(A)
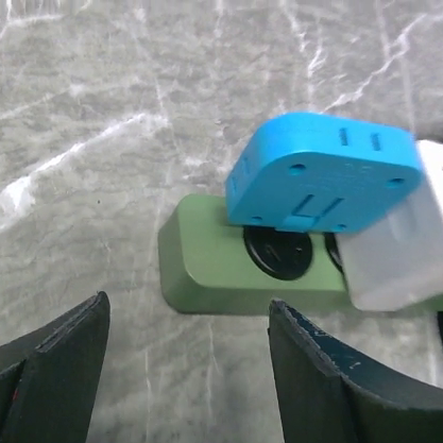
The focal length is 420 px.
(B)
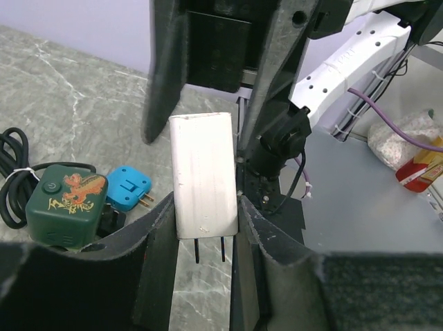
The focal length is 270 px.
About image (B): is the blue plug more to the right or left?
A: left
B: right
A: left
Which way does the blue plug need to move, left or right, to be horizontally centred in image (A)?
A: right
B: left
B: left
